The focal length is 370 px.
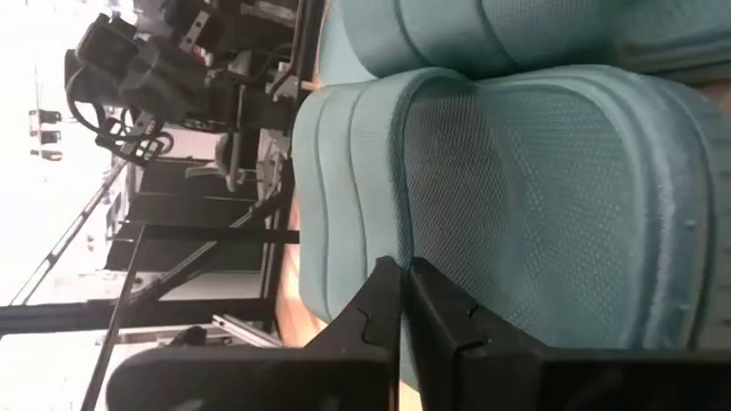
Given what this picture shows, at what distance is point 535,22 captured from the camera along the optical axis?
93mm

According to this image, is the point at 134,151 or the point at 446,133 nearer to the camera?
the point at 446,133

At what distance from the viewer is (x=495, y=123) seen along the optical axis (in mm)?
114

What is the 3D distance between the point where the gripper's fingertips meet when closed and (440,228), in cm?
2.2

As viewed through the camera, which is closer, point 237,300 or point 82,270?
point 237,300

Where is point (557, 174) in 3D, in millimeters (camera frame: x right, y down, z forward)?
(52, -9, 101)

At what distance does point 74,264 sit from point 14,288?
0.488m

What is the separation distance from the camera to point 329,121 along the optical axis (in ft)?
0.469

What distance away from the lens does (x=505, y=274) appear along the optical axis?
0.113 meters

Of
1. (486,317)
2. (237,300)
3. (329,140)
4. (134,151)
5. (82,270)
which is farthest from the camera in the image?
(82,270)

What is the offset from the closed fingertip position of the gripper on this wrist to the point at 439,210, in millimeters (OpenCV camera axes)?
(13, -17, 13)

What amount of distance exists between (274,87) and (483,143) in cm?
54.4

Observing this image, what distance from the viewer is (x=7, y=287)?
3295mm

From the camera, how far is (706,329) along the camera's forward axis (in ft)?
0.263

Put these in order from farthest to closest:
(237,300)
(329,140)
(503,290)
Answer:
(237,300), (329,140), (503,290)

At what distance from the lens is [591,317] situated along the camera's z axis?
0.094 meters

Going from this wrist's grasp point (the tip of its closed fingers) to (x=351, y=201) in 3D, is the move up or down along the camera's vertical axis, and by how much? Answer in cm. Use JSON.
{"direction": "up", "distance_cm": 2.1}

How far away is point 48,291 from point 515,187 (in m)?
4.735

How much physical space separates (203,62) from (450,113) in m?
0.368

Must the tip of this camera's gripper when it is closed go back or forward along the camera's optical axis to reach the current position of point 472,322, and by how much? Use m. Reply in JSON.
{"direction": "back", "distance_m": 0.043}

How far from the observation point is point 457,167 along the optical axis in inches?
4.73

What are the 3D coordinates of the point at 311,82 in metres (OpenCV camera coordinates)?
(-0.084, -0.189, 0.561)

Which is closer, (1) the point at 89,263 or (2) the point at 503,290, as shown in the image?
(2) the point at 503,290

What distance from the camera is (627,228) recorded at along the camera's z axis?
86 mm

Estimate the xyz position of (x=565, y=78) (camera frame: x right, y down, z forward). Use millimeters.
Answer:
(53, -34, 97)
